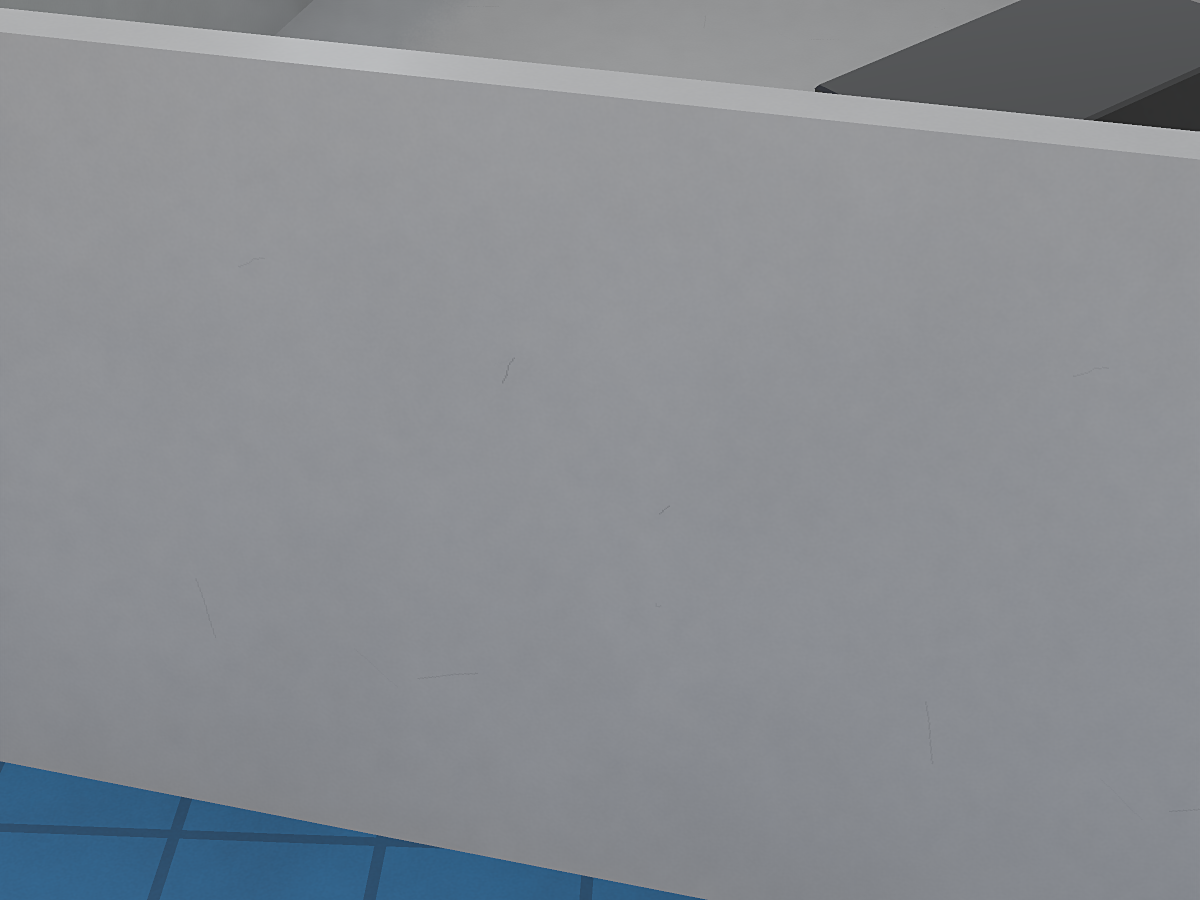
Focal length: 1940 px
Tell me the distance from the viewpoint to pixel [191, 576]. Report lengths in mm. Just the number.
379
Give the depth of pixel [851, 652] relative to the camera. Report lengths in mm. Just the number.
347
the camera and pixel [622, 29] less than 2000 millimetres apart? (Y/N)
Y.
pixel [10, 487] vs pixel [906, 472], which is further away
pixel [10, 487]
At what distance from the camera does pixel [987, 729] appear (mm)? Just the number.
349
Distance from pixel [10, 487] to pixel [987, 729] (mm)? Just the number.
192
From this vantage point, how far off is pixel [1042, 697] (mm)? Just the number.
342
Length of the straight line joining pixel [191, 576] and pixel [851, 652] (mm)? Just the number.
129
